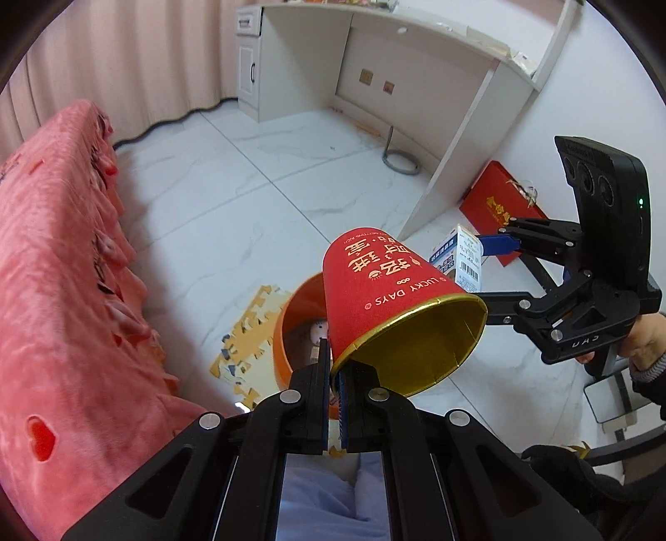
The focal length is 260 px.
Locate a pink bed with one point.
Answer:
(53, 270)

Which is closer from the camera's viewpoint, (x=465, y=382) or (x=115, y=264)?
(x=115, y=264)

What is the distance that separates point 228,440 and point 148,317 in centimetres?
76.0

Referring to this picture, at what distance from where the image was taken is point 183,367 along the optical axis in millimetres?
586

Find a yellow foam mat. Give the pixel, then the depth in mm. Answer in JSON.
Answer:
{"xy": [246, 342], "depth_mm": 613}

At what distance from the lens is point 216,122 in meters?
1.143

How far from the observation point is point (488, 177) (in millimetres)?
846

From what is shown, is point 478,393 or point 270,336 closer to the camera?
point 270,336

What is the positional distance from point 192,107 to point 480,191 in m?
1.672

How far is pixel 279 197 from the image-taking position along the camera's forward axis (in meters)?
0.919

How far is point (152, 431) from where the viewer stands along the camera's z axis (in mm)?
212

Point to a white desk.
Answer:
[374, 61]

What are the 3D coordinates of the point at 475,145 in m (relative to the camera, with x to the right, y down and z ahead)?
(0.441, -0.430, 0.603)

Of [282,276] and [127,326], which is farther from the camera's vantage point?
[282,276]

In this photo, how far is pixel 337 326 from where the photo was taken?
4.08 inches

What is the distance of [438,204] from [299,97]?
1028mm

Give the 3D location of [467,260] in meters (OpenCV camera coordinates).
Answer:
(0.091, -0.017, 0.152)

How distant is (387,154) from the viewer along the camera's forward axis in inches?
46.29

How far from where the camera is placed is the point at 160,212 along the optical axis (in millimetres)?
803

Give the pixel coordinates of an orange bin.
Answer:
(286,333)

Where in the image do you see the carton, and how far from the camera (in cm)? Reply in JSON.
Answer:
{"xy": [463, 258], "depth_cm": 15.2}

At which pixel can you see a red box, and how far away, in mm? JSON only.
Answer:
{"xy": [500, 203], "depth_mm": 850}

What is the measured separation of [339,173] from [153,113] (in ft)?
3.914
